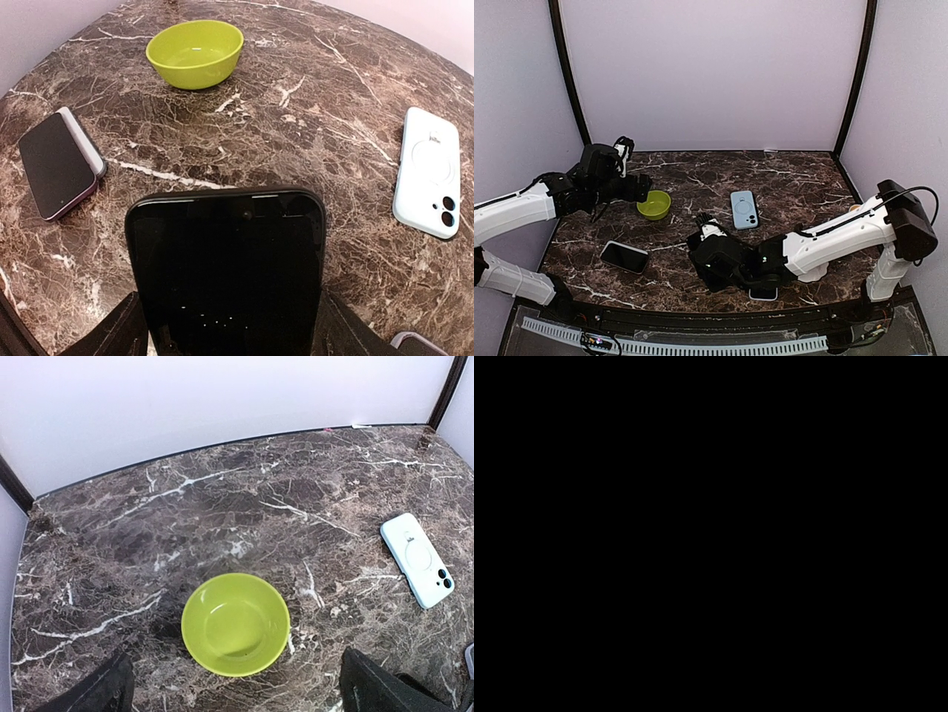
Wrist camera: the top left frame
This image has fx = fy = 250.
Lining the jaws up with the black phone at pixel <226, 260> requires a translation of 2 millimeters to the left and 24 millimeters up.
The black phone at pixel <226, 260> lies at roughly 87 millimeters from the camera.
